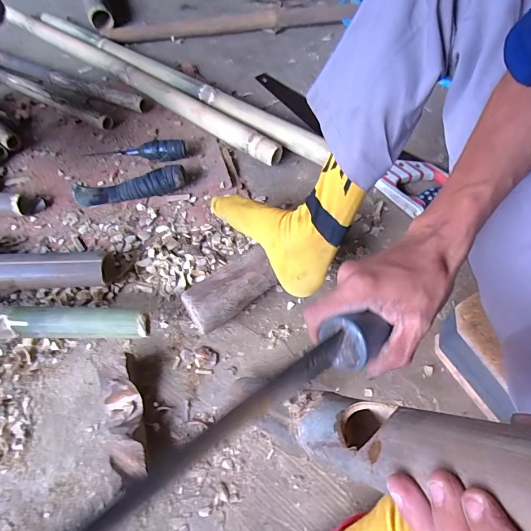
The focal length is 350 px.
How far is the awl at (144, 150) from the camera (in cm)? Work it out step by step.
Opposite edges: (84, 156), (188, 155)
Actual span ~ 19.7 cm
Span in the image = sqrt((188 - 84)**2 + (156 - 155)**2) = 104 px
Distance = focal length * actual span / span in the image = 350 * 19.7 / 104 = 66.3 cm
